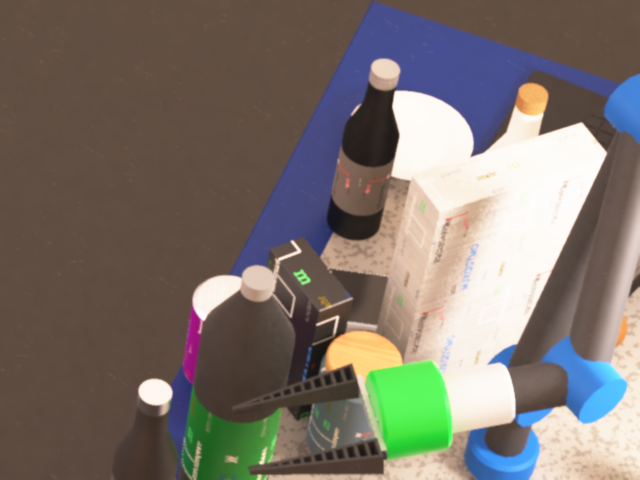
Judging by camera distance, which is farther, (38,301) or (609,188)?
(38,301)

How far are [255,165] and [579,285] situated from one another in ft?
4.833

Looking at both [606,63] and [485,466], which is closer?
[485,466]

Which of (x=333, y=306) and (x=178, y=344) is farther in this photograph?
(x=178, y=344)

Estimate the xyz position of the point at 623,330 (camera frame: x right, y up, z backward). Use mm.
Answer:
(322, -96, -2765)

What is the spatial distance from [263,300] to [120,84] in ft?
5.381

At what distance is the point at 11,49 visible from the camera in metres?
3.990

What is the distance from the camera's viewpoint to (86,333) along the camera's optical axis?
3.620 meters

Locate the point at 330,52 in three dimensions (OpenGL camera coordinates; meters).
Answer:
(0.016, 0.294, -4.083)

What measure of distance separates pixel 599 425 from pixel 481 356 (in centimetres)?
14.3

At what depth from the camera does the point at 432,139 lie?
2.974m

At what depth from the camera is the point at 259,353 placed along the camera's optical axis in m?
2.396

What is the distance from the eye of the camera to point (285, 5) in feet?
13.598

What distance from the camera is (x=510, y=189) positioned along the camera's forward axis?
2526 millimetres

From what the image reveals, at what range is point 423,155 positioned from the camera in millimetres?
2954

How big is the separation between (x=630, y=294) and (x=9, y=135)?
134.3 centimetres

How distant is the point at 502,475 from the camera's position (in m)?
2.625
